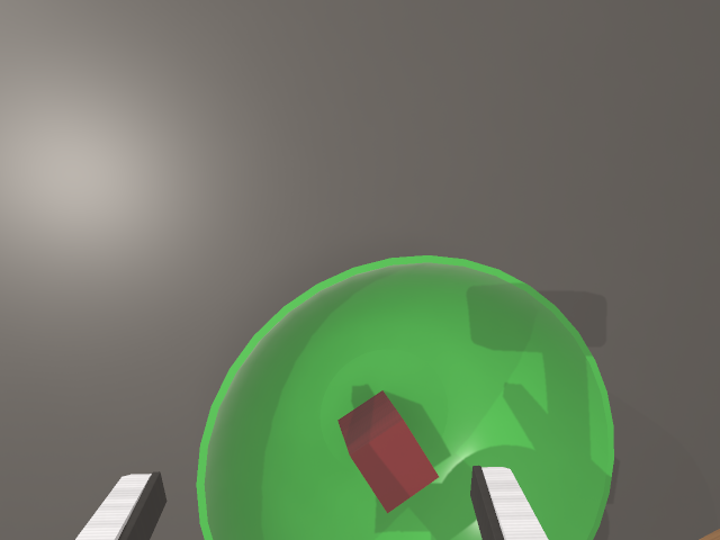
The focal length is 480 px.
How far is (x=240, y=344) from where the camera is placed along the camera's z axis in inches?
10.11

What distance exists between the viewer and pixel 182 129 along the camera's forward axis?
0.245 meters

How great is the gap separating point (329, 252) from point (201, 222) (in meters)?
0.068

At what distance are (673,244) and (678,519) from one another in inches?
7.01

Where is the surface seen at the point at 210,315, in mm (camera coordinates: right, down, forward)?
(-78, 24, 253)

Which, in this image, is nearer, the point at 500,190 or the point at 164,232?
the point at 164,232

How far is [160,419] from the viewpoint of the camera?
0.827ft

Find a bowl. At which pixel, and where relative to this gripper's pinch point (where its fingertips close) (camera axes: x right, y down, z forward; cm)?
(448, 385), offset (5.9, 2.0, 17.0)

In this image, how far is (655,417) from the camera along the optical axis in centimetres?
30.4

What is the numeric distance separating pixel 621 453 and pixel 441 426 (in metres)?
0.123

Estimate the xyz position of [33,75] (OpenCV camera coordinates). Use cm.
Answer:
(-15.7, -9.3, 23.1)

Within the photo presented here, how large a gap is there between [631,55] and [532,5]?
2.69 inches

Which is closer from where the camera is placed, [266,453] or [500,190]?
[266,453]

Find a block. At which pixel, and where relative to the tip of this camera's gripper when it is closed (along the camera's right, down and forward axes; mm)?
[386, 451], offset (21, 39, 121)

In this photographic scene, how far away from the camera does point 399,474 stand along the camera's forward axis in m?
0.226

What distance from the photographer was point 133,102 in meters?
0.240

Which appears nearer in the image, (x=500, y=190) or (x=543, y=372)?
(x=543, y=372)

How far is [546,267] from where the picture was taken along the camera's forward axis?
0.285 m

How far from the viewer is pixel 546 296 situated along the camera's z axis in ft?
0.938
